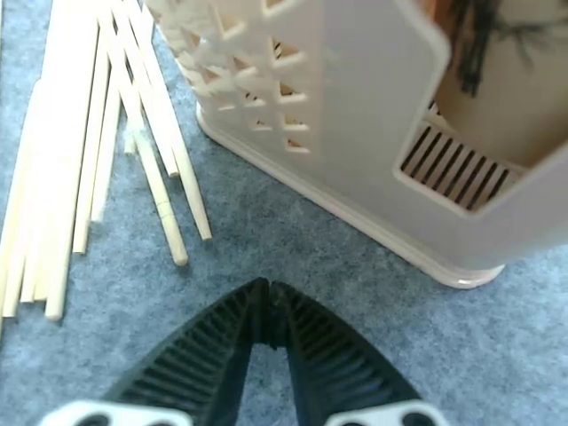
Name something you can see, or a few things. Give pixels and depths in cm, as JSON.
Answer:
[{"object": "basket", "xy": [355, 115], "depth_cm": 9.7}]

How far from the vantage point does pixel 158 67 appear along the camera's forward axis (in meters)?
0.187

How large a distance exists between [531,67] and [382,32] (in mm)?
24

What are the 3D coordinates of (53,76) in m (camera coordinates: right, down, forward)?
(-0.113, -0.064, 0.188)

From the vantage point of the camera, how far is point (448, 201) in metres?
0.109

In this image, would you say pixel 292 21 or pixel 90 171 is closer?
pixel 292 21

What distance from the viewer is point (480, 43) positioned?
68mm

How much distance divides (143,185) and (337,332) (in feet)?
0.366

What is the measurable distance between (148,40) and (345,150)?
0.425 feet

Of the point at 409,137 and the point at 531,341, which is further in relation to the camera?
the point at 531,341

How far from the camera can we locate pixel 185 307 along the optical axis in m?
0.155

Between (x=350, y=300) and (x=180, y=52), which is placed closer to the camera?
(x=180, y=52)

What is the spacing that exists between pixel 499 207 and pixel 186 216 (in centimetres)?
11.8

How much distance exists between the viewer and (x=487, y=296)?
0.503 ft

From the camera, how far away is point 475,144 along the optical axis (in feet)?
0.303

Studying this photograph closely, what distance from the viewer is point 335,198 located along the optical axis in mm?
159

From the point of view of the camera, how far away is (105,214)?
0.168 metres

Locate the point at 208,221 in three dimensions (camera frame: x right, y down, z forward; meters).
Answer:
(-0.036, 0.003, 0.165)
